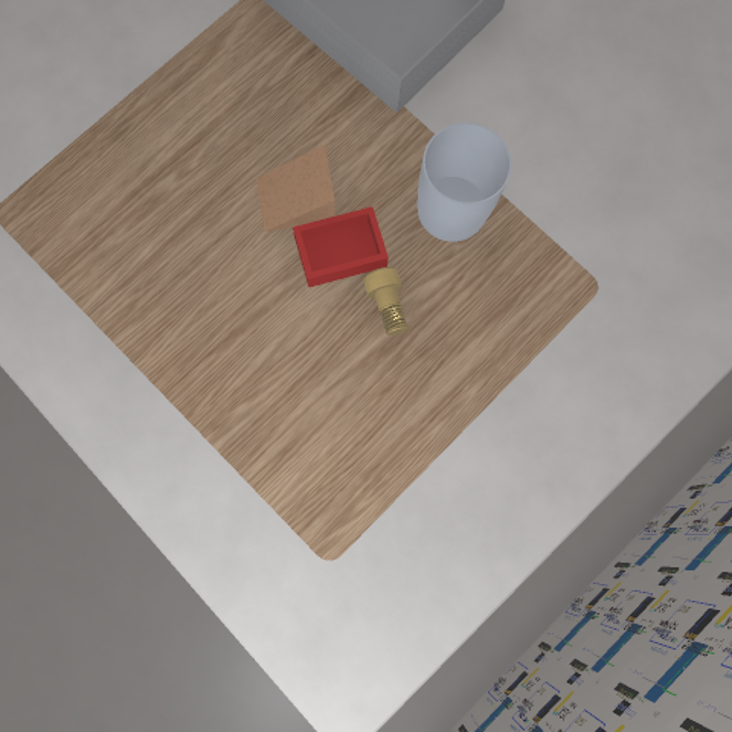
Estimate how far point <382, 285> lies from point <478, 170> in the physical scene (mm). 139
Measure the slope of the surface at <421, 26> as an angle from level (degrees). 0
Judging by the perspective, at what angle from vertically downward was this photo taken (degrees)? 12
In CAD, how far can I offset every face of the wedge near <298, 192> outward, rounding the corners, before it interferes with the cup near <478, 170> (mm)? 73
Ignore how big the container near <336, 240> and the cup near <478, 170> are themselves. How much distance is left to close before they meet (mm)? 39
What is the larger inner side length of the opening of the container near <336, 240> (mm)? 62
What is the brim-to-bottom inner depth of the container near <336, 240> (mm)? 18
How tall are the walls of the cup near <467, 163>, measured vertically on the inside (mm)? 86
